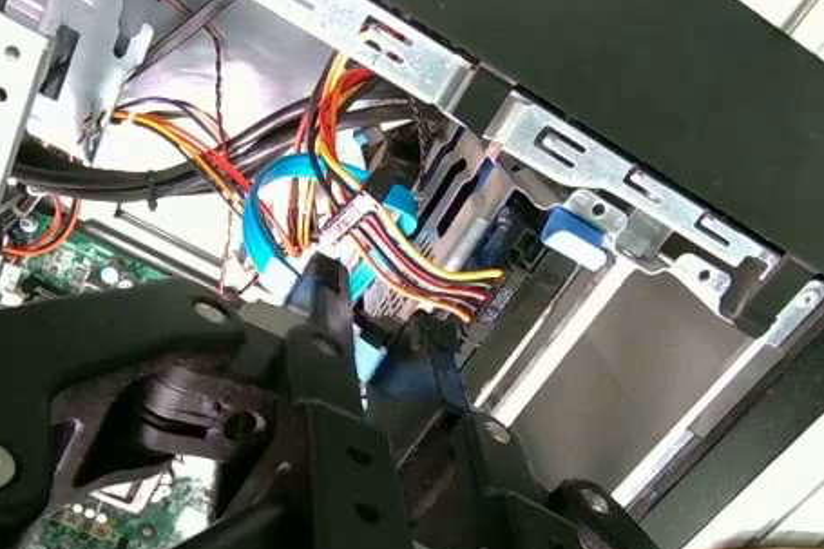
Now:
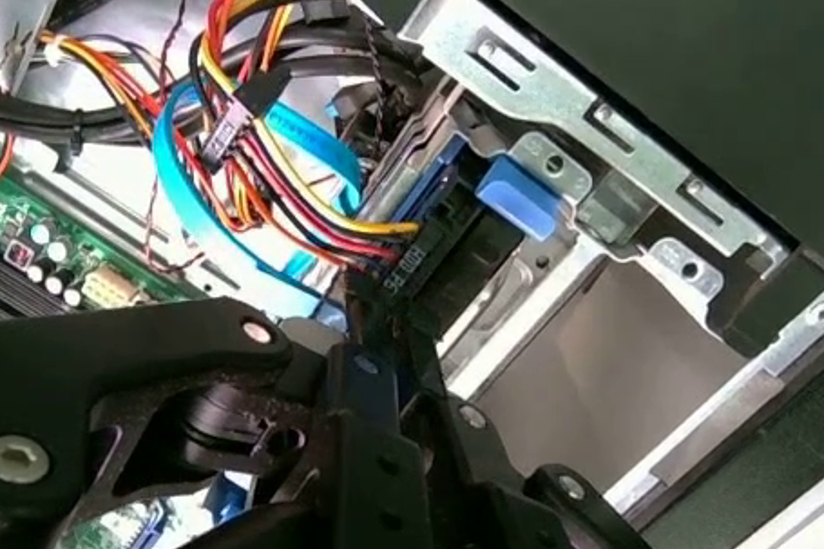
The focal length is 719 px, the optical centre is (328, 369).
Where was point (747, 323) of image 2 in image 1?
[751, 312]
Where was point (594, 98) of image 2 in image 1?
[631, 167]
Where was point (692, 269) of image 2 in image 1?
[706, 274]
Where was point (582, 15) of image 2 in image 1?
[620, 114]
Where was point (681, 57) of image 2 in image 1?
[694, 136]
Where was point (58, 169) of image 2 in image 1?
[118, 214]
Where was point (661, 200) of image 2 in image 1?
[683, 232]
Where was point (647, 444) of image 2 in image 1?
[682, 409]
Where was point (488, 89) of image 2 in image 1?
[550, 168]
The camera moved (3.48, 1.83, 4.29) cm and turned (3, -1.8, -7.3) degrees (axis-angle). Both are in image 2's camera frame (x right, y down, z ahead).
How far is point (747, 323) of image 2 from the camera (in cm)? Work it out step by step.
Same point in image 1: (751, 312)
Lens distortion: small
Corrected for the turn = (751, 312) rotated by (-3, 1.8, 7.3) degrees = (783, 406)
Disparity in y = 406 - 323 = 83 px
Pixels from centre = 406 - 369 = 37 px
Depth = (focal length × move down - pixels from centre × move ahead) / disparity = (719 × 1.83 - 37 × 4.29) / 83 = (1315.77 - 158.73) / 83 = 1157.04 / 83 = 13.9 cm
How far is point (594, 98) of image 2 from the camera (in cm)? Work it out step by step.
Same point in image 1: (631, 167)
Lens distortion: small
Corrected for the turn = (631, 167) rotated by (-3, 1.8, 7.3) degrees = (675, 246)
Disparity in y = 246 - 98 = 148 px
Pixels from centre = 246 - 369 = -123 px
Depth = (focal length × move down - pixels from centre × move ahead) / disparity = (719 × 1.83 - (-123) × 4.29) / 148 = (1315.77 - (-527.67)) / 148 = 1843.44 / 148 = 12.5 cm
